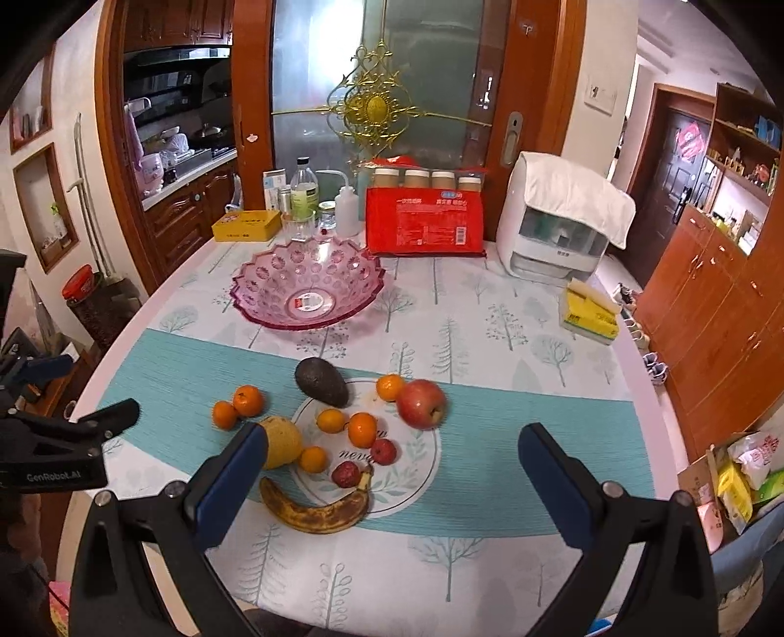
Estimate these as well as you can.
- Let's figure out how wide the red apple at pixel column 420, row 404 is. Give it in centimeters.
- 6.9 centimeters, roughly.
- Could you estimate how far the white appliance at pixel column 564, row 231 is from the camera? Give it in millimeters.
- I'd estimate 561 millimeters.
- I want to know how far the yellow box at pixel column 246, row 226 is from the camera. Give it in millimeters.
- Estimated at 680 millimeters.
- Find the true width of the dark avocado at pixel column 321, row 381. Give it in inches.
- Roughly 2.1 inches.
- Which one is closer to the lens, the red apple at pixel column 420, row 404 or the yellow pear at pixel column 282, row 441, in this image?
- Should be the yellow pear.
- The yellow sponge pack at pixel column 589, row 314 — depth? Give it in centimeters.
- The yellow sponge pack at pixel column 589, row 314 sits about 52.2 centimeters away.
